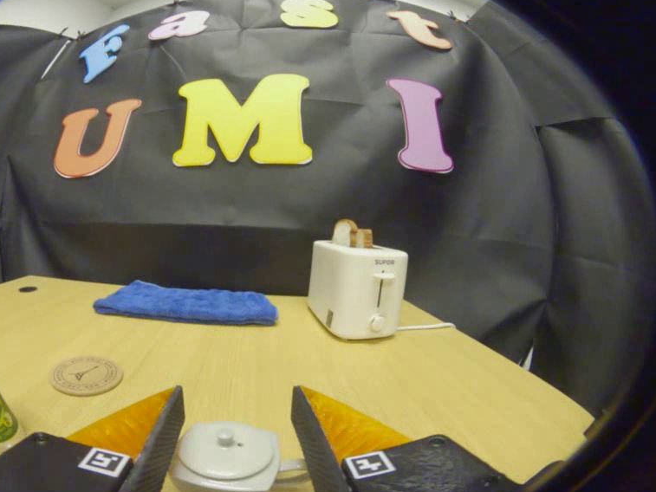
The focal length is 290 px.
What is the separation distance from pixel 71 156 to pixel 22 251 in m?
0.43

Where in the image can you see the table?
[467, 383]

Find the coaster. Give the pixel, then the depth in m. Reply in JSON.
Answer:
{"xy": [86, 375], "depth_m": 0.186}

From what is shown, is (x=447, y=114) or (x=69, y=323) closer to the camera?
(x=69, y=323)

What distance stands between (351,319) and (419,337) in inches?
6.00

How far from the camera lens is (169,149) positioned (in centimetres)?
59.1

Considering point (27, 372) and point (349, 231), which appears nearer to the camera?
point (27, 372)

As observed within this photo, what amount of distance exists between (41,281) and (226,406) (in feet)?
2.47

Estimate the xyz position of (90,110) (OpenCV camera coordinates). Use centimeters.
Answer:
(-69.9, -54.8, 53.5)

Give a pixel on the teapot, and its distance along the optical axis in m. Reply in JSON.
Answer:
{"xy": [226, 462], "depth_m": 0.087}

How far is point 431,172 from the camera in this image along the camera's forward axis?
64.4 cm

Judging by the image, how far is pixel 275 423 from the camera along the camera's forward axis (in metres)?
0.21

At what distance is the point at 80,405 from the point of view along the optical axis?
13.8 centimetres

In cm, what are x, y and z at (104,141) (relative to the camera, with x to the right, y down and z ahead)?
(-60.7, -37.8, 55.0)

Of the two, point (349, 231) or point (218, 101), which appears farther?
point (218, 101)

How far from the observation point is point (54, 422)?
0.10 metres

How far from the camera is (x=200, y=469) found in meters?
0.08

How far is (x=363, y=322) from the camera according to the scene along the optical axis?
0.43 meters

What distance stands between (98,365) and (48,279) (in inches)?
23.67

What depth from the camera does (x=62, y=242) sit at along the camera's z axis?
527mm
